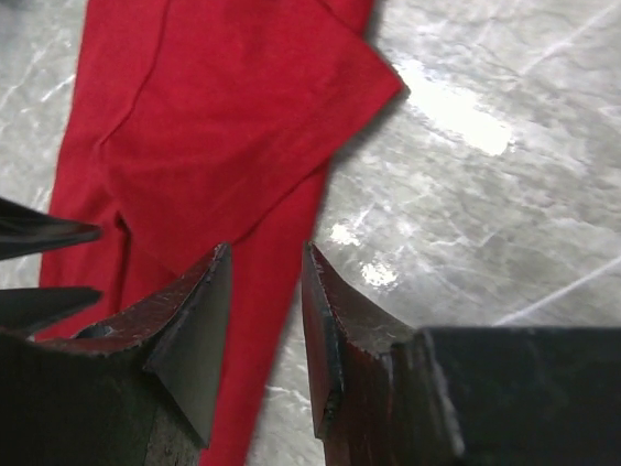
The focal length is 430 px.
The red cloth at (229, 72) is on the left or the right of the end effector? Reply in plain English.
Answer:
Left!
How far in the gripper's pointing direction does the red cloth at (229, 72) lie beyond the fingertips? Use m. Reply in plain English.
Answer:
Looks like 0.143 metres.
